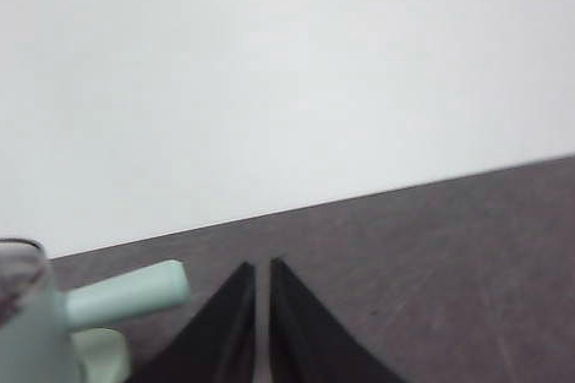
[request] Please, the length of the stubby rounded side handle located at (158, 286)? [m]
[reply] Probably 0.078 metres.
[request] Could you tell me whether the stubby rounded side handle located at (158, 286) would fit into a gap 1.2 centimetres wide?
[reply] no
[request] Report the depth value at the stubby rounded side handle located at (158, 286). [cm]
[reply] Looks like 35.9 centimetres.
